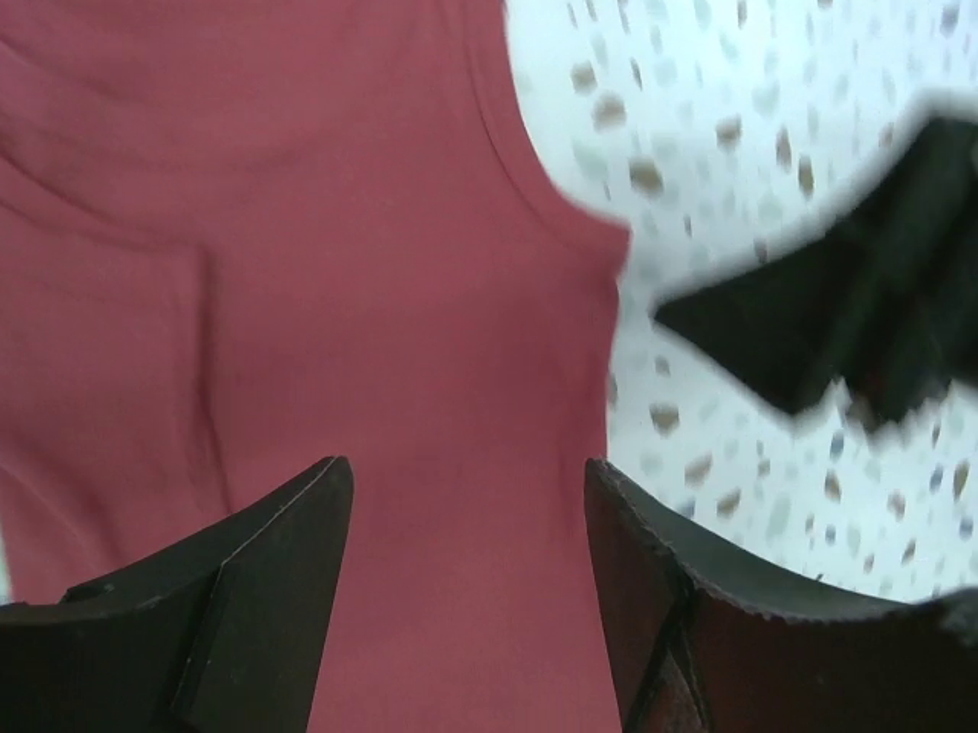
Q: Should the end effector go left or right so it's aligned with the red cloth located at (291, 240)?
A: Left
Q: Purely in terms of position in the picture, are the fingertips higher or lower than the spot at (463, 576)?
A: Higher
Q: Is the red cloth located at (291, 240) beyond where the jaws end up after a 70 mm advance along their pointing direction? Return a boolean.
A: True
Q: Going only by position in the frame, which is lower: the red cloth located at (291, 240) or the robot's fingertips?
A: The robot's fingertips
